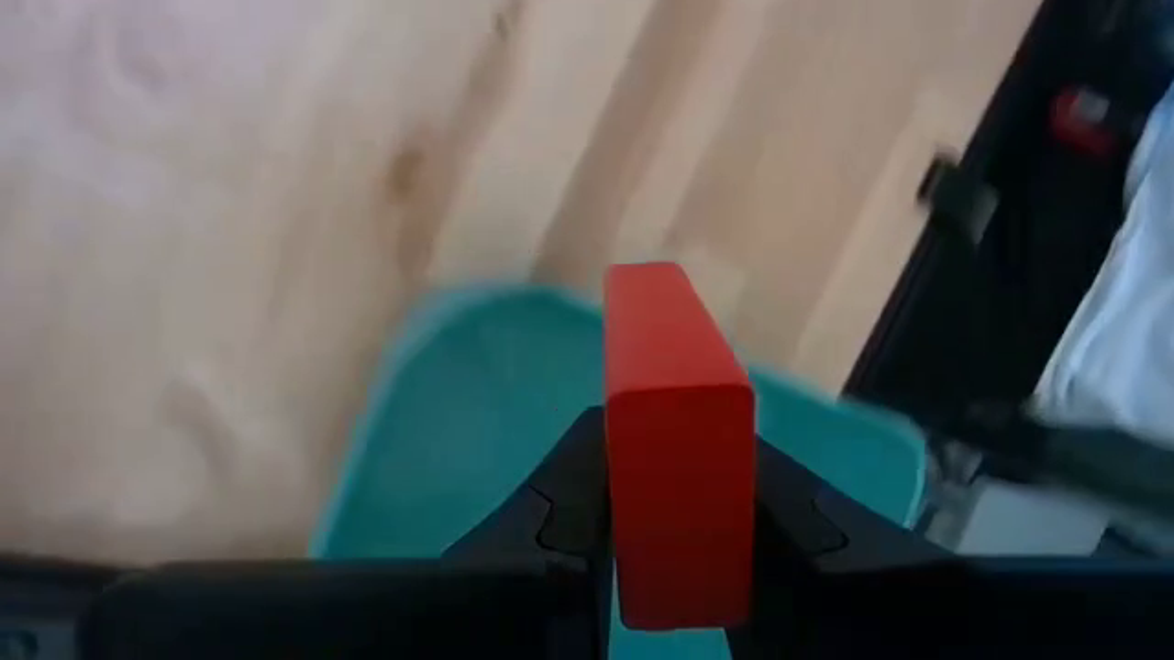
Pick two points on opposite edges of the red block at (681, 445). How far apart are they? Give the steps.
Actual size ≈ 1.6 cm
Opposite edges: (608, 449), (755, 442)
Size in pixels = √((755 − 608)² + (449 − 442)²) = 147 px
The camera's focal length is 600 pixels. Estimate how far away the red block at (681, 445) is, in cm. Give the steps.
Depth = focal length × actual size ÷ size in pixels = 600 × 1.6 ÷ 147 = 6.5 cm
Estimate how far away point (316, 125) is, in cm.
18.1
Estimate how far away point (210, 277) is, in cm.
18.1
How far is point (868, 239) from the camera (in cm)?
29.1
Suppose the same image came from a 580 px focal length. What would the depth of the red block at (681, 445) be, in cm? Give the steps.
Depth = focal length × actual size ÷ size in pixels = 580 × 1.6 ÷ 147 = 6.3 cm
